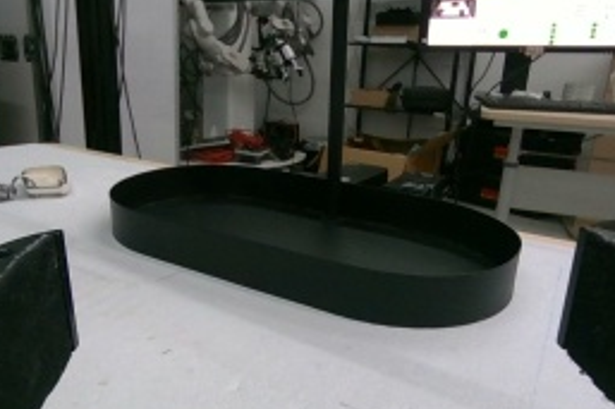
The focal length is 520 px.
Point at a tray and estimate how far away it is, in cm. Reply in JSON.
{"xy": [317, 242], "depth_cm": 38.3}
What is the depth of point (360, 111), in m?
3.381
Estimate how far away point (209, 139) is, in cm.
348.8
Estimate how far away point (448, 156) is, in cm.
283.1
